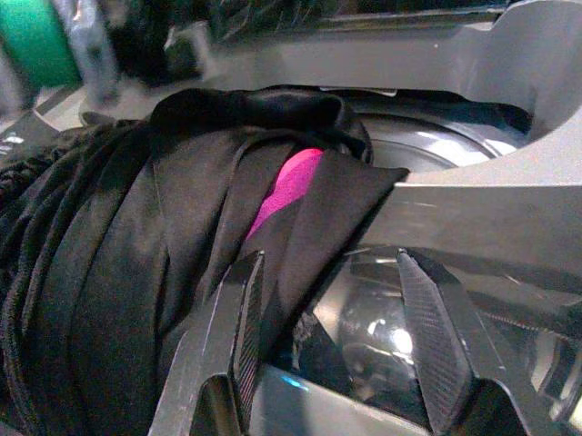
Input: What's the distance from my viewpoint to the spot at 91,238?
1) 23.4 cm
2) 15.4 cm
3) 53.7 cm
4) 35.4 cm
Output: 2
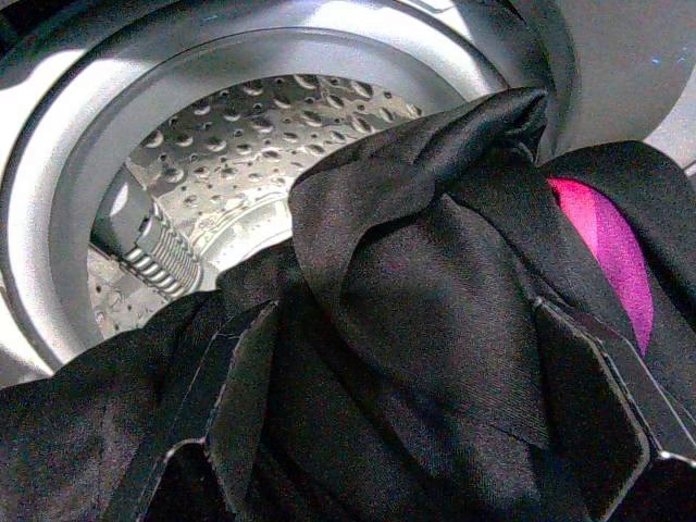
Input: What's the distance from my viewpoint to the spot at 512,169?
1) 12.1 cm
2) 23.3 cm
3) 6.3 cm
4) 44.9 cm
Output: 1
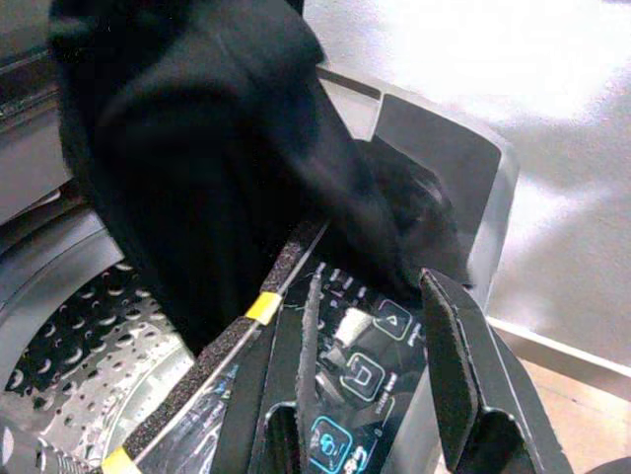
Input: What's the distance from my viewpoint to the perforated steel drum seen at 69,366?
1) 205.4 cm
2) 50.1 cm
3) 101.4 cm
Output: 2
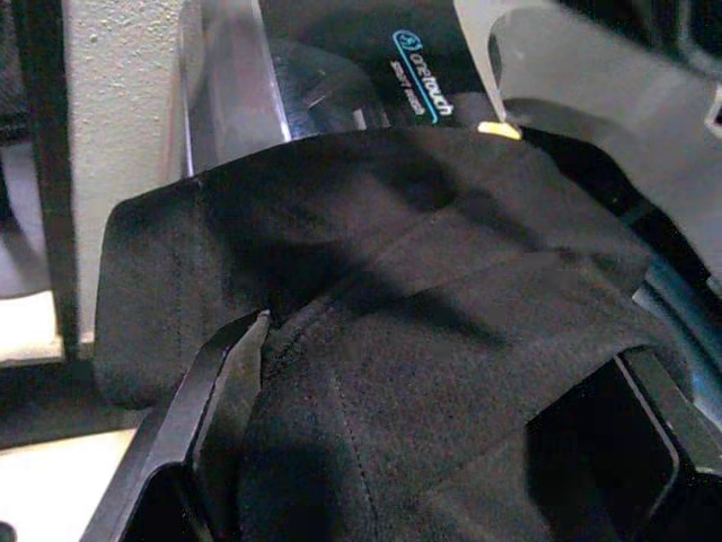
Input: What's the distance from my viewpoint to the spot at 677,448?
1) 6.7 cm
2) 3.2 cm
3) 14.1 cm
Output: 1
